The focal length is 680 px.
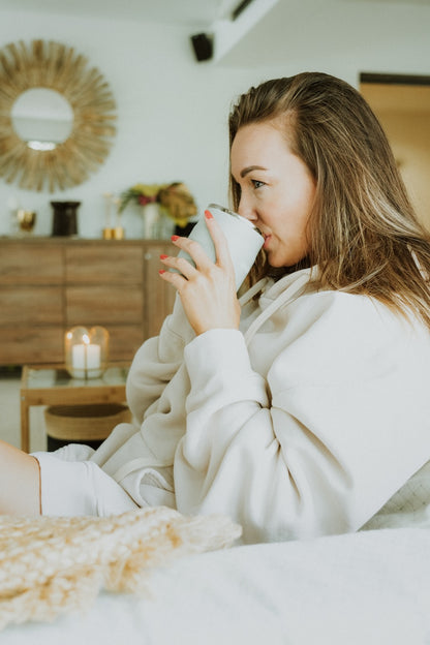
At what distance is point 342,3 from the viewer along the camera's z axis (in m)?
3.98

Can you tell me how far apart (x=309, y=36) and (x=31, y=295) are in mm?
2671

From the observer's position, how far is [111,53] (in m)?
5.49

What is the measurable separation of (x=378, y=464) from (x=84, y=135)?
5.10 m

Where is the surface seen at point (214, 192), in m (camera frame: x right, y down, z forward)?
(0.00, -1.10, 5.79)

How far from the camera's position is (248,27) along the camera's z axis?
4449 mm

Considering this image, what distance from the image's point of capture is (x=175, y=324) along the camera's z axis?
4.35 ft

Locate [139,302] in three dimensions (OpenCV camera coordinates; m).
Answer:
(-0.58, -0.15, 5.20)

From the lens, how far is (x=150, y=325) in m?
5.23

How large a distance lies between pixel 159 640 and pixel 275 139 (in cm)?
84

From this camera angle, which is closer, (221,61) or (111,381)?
(111,381)

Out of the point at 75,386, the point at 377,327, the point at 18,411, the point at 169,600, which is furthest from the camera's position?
the point at 18,411

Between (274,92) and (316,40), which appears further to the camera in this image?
(316,40)

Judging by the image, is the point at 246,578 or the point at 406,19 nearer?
the point at 246,578

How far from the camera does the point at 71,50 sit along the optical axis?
536 cm

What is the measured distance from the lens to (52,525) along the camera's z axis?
68cm

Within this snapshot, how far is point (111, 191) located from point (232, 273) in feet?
15.6

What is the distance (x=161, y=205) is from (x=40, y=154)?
1042 mm

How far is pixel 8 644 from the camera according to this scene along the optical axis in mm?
522

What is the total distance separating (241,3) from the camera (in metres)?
4.63

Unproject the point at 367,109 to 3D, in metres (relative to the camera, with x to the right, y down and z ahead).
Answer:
(0.26, -0.37, 1.18)

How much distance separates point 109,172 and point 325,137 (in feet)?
15.4

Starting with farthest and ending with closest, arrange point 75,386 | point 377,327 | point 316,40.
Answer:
point 316,40
point 75,386
point 377,327
